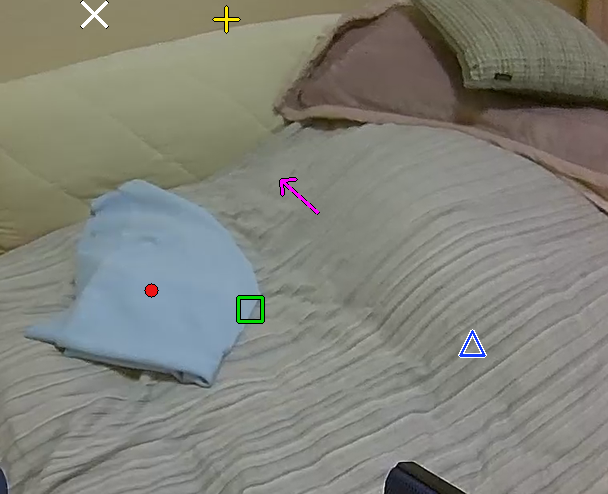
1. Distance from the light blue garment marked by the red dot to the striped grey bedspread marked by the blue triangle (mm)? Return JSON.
{"value_mm": 409}
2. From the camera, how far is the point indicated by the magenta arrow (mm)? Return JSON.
{"value_mm": 1044}
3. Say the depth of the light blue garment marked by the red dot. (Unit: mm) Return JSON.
{"value_mm": 744}
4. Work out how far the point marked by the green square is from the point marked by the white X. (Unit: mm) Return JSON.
{"value_mm": 729}
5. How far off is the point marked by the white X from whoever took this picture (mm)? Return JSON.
{"value_mm": 1096}
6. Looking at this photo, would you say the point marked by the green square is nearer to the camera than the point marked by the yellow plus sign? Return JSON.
{"value": true}
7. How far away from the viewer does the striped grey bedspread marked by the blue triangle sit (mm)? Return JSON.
{"value_mm": 717}
